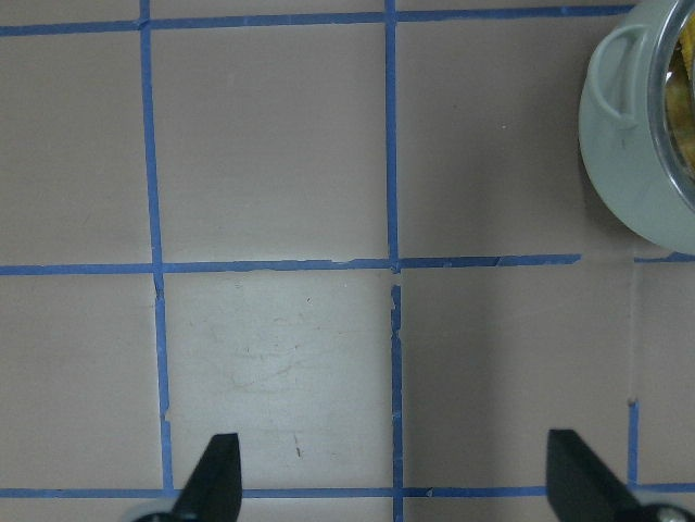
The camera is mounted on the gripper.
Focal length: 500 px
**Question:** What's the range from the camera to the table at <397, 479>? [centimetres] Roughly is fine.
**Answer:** approx. 52 centimetres

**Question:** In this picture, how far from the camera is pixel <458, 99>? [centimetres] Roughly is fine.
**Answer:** approx. 49 centimetres

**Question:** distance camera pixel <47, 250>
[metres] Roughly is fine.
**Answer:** approx. 0.51 metres

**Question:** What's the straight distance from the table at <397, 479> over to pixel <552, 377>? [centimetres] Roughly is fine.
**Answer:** approx. 19 centimetres

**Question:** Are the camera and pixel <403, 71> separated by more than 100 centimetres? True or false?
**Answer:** false

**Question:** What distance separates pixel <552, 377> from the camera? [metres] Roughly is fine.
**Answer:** approx. 0.51 metres

